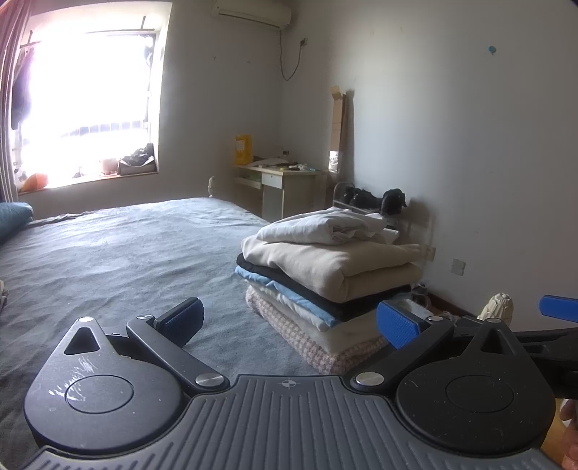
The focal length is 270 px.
The depth of the grey bed @ (119, 253) is 0.8 meters.
The photo places point (389, 34) at a depth of 1.4 meters.
Judging by eye, point (258, 202) is 2.2 meters from the camera.
Of point (315, 28) and point (352, 274), the one with the larger depth is point (315, 28).
Measured in 3D, the distance from point (261, 303) to point (121, 217) is 1.1 meters.
